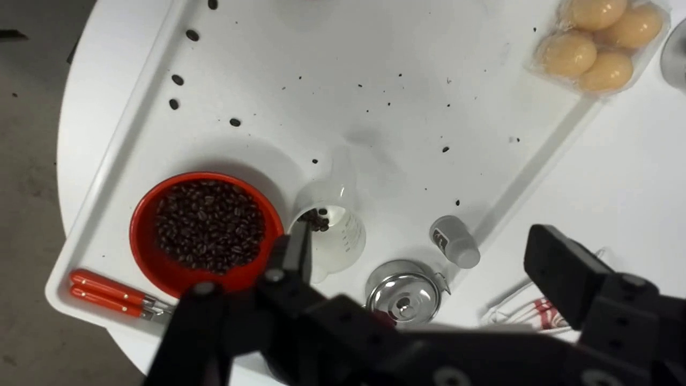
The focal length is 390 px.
Is the camera closer to the jug at (335, 244) than to the bowl at (140, 236)?
no
For this image, is the camera closer to pixel (128, 342) or not, when compared with pixel (543, 258)?
no
Distance of the jug at (335, 244) relative to the lidded metal pot at (402, 295) (centimeters)?
11cm
